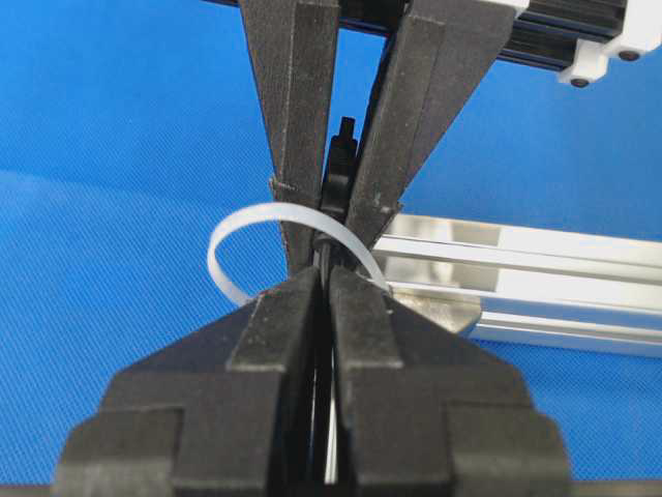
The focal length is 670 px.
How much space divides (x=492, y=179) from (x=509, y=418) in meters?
0.216

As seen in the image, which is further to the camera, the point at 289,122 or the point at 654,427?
the point at 654,427

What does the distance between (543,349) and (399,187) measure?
0.112 m

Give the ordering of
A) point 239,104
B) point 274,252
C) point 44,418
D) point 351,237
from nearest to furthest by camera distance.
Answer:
point 351,237 → point 44,418 → point 274,252 → point 239,104

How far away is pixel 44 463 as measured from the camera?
19.5 centimetres

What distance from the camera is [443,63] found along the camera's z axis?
132mm

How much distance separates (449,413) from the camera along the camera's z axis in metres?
0.073

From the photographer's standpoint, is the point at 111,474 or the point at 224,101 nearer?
the point at 111,474

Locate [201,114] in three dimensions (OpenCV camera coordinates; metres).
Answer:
(-0.053, -0.061, 0.286)

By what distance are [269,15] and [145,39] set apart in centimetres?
20.8

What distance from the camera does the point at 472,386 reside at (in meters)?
0.078

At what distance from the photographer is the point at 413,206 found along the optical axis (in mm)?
264

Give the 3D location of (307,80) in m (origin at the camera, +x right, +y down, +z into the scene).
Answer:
(-0.004, -0.035, 0.134)

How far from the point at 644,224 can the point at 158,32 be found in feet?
0.761

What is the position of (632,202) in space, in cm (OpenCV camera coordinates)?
(12.5, -2.3, 27.6)

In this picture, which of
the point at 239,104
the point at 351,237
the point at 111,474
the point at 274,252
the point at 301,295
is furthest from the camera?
the point at 239,104

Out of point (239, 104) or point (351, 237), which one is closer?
point (351, 237)

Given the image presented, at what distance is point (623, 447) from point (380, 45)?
0.209m

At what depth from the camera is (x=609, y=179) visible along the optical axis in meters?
0.282

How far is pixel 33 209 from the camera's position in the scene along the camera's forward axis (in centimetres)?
24.9

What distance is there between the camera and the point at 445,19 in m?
0.128

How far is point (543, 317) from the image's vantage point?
21.4 cm

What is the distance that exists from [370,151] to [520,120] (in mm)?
180
